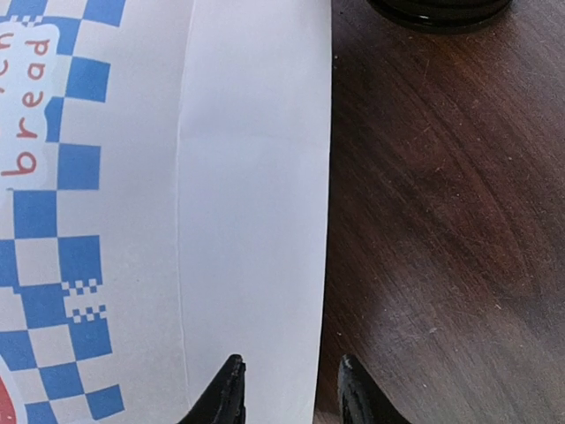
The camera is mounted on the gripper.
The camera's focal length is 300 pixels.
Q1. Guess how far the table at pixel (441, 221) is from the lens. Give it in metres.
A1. 0.138

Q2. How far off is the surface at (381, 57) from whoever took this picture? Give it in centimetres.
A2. 15.1

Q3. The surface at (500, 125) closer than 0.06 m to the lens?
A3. No.

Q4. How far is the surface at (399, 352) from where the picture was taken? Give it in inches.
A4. 5.9

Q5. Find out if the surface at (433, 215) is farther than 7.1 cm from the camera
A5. Yes.

